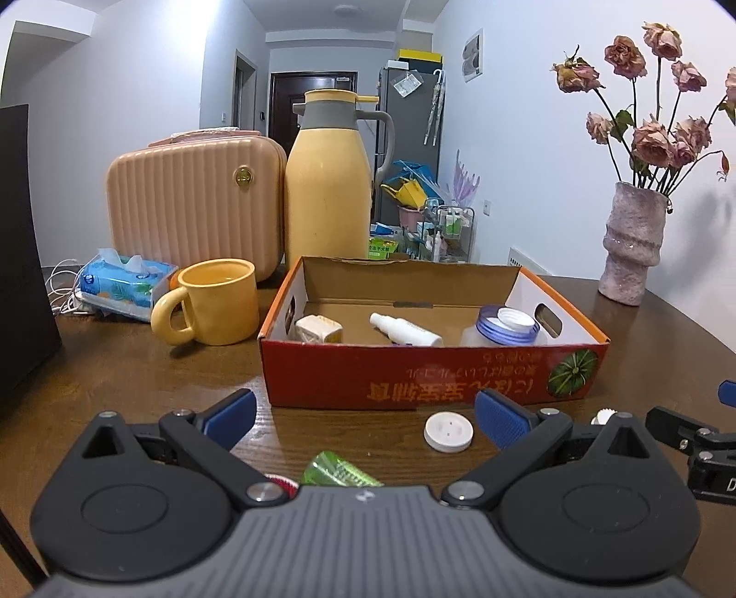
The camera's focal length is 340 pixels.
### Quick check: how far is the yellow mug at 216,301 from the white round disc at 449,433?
Roughly 27.1cm.

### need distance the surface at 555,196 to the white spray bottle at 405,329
They're about 114.7cm apart.

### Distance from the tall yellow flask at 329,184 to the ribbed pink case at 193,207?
21.0cm

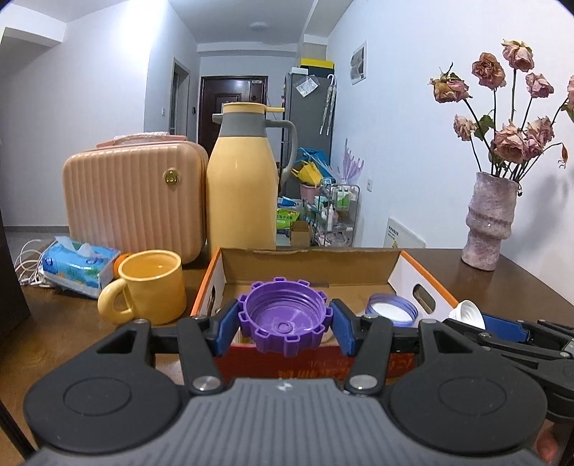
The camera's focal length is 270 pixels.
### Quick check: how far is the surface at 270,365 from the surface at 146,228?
Roughly 35.2cm.

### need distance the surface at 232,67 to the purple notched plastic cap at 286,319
They're about 490.6cm apart.

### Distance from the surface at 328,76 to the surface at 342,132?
82.3cm

